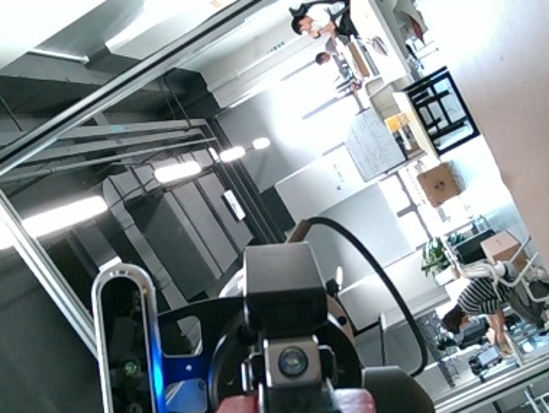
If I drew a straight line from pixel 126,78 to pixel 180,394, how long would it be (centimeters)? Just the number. 144.1
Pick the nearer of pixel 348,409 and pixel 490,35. pixel 348,409
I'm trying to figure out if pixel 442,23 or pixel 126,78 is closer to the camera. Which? pixel 442,23
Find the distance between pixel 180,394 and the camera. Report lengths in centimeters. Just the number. 28.9
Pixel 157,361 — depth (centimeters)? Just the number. 26.6
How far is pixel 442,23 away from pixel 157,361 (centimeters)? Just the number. 110.0
